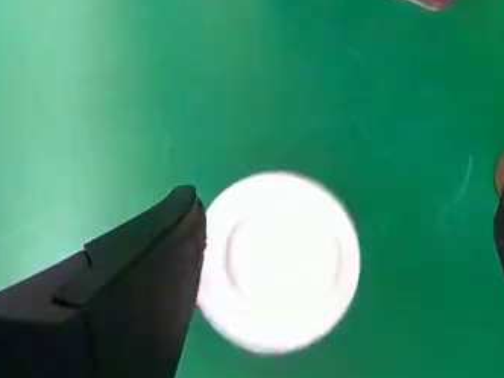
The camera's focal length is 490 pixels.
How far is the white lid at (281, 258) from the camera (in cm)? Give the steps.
Real span ≈ 4.5 cm
Edge pixels: (271, 352), (290, 174)
Apparent span = √((290 - 271)² + (352 - 174)²) = 179 px
Distance from the camera = focal length × real span / apparent span = 490 × 4.5 / 179 = 12.3 cm
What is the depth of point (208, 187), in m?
0.234
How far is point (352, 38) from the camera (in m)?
0.277
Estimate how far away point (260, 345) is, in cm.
12.1
